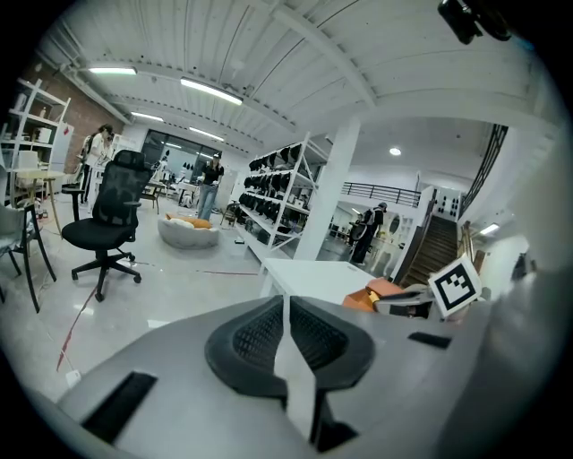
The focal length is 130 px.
Q1. Estimate depth: pixel column 315, row 245.
(A) 0.4 meters
(B) 2.0 meters
(C) 1.1 meters
(D) 0.6 meters
A1. (B)

Q2. What's the camera depth reading for pixel column 405, row 259?
(A) 4.0 meters
(B) 2.3 meters
A2. (B)

Q3. How far away does pixel column 213, row 111 sit from the point where this was shot?
(A) 2.0 meters
(B) 2.9 meters
A3. (B)

Q4. Is pixel column 269, row 141 at a shallower depth than pixel column 273, row 181?
(A) Yes
(B) No
A4. (B)

Q5. So how far away from us is pixel column 305, row 232 in this picture?
(A) 2.0 meters
(B) 3.1 meters
A5. (A)

Q6. Give the depth of pixel column 162, row 245 relative to the camera.
(A) 0.5 meters
(B) 1.5 meters
(C) 0.8 meters
A6. (B)

